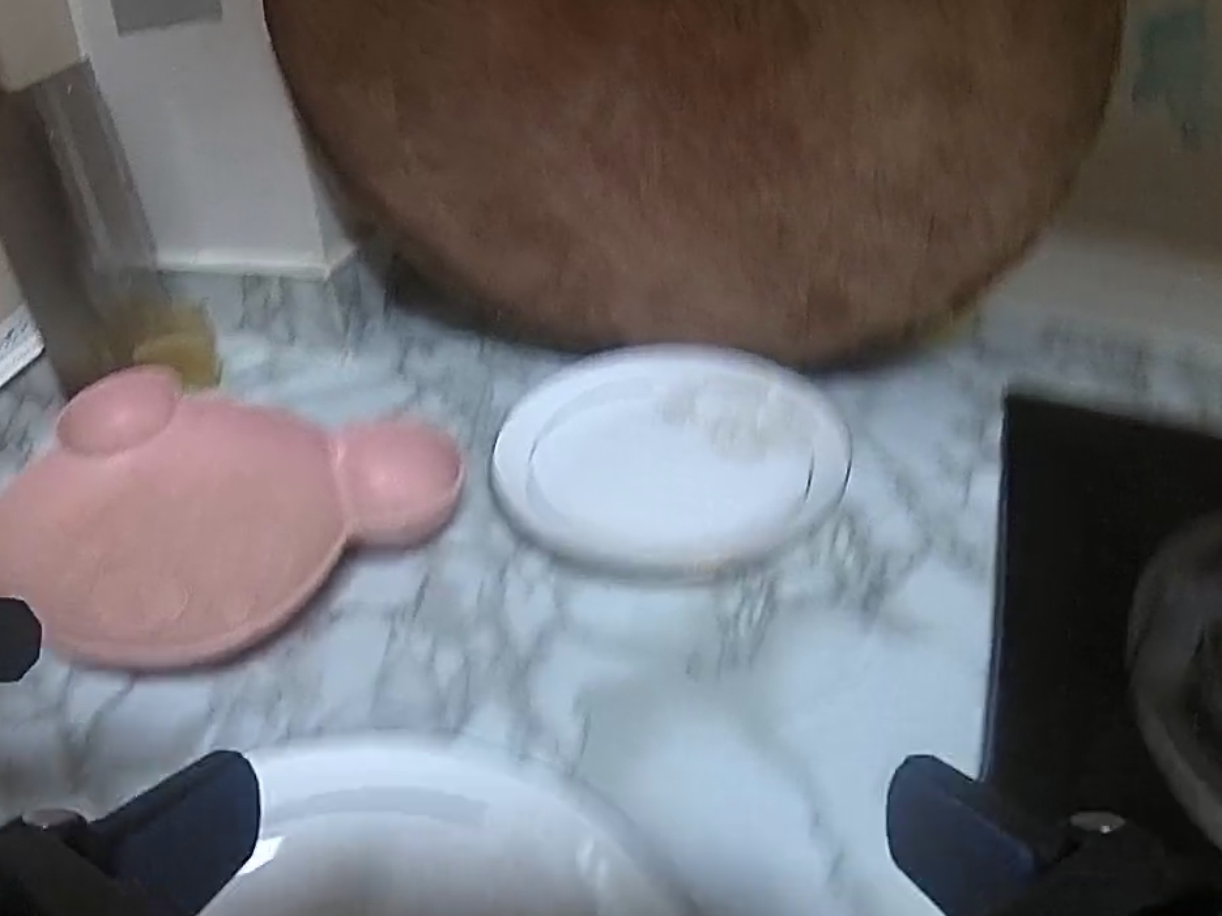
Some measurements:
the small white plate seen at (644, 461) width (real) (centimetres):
16
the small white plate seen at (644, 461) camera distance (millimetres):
440
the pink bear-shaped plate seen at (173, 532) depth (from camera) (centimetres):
42
